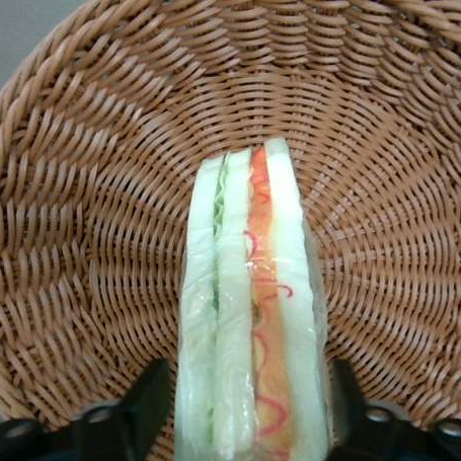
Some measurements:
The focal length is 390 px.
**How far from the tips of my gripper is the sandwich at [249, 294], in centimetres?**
Close to 4 centimetres.

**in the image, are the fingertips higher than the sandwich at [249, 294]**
No.

